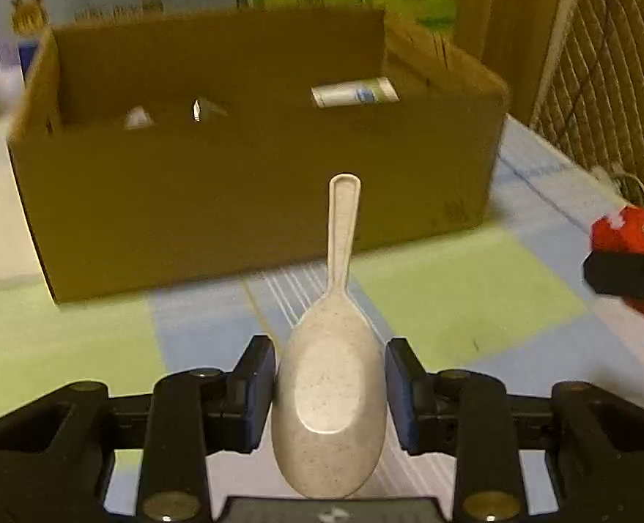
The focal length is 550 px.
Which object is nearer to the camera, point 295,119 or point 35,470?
point 35,470

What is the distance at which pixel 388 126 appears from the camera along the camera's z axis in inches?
13.53

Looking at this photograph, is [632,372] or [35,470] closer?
[35,470]

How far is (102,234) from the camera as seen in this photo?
1.063 ft

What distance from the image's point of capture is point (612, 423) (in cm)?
8.1

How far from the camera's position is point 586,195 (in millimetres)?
505

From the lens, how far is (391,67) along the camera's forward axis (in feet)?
1.720

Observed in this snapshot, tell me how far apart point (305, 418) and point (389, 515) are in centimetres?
8.4

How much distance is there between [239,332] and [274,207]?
8.4cm

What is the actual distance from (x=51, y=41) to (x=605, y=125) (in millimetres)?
922

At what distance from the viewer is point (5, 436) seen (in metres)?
0.074

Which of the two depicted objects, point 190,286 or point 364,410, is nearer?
point 364,410

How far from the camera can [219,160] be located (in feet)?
1.042

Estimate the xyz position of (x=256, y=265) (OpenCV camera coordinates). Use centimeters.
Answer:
(-4.7, 0.3, 38.6)

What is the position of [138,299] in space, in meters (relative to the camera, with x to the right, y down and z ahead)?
(-0.128, 0.028, 0.365)

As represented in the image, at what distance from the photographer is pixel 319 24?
0.495 meters

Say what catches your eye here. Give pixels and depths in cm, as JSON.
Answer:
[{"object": "cardboard box", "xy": [257, 189], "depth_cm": 34.1}, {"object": "pale spoon", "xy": [332, 373], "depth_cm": 15.0}]

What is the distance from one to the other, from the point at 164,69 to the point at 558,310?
0.399 meters
